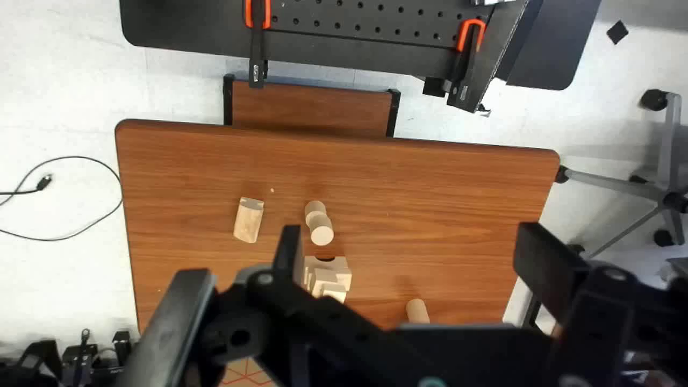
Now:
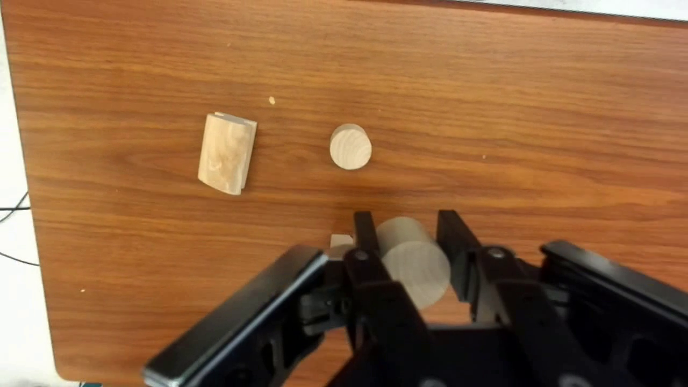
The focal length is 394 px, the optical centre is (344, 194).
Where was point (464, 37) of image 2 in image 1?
[375, 159]
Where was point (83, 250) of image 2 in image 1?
[160, 268]
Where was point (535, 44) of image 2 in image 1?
[411, 162]
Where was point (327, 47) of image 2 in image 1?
[302, 164]
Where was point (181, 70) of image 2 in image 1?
[221, 176]
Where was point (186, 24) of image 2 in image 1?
[225, 154]
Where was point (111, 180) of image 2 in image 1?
[178, 232]
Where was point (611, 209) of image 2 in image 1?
[454, 238]
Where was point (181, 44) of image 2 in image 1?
[221, 164]
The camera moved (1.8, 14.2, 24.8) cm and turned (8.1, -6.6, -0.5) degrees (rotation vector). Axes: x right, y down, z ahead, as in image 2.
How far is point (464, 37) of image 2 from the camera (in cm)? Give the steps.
Match in image 1: (375, 159)
Lens distortion: small
With the camera's turn undone = (375, 159) rotated by (-8.1, 6.6, 0.5) degrees = (421, 215)
Shift in y = 215 - 37 = 178 px
Pixels from centre = 215 - 194 = 21 px
Depth = (focal length · move down - pixels from centre · move ahead) / shift = (394 · 14.2 - 21 · 24.8) / 178 = (5594.8 - 520.8) / 178 = 5074 / 178 = 28.5 cm
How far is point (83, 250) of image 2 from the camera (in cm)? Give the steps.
Match in image 1: (160, 268)
Lens distortion: small
With the camera's turn undone = (160, 268) rotated by (-8.1, 6.6, 0.5) degrees = (206, 321)
Shift in x = 206 - 83 = 123 px
Pixels from centre = 206 - 344 = -138 px
Depth = (focal length · move right - pixels from centre · move ahead) / shift = (394 · 1.8 - (-138) · 24.8) / 123 = (709.2 - (-3422.4)) / 123 = 4131.6 / 123 = 33.6 cm
